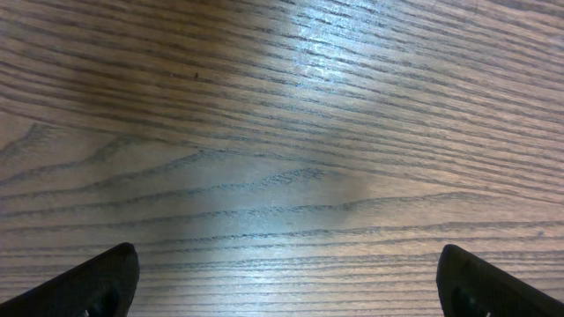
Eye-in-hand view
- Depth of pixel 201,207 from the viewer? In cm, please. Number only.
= 13.5
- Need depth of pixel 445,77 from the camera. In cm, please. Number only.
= 12.1
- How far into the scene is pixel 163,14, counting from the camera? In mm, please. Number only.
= 102
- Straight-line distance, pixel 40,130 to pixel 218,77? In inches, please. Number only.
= 3.0
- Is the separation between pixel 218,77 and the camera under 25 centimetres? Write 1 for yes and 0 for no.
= 1
